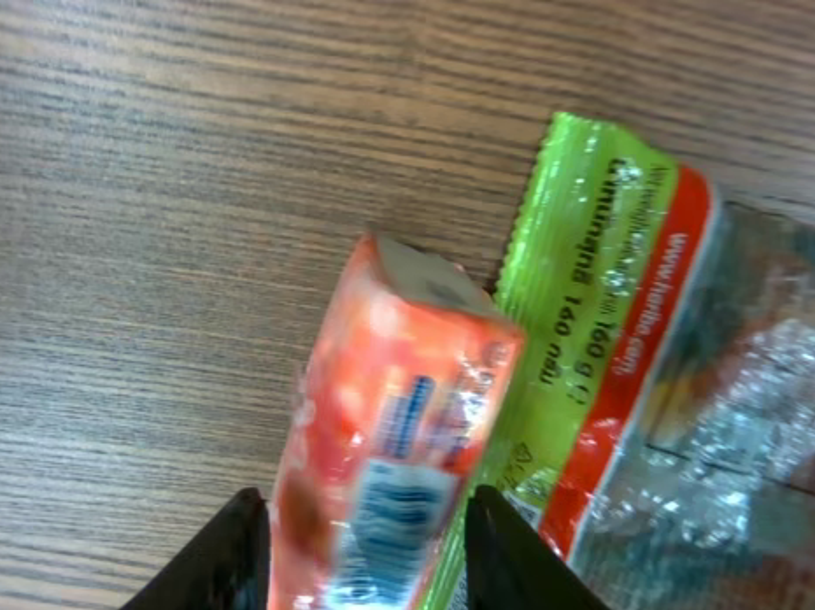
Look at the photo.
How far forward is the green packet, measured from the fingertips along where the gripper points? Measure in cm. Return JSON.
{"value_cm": 4.8}
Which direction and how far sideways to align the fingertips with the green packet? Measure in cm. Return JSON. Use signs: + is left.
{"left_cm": -5.4}
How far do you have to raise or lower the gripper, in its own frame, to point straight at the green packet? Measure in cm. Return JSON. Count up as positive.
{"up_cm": 4.0}
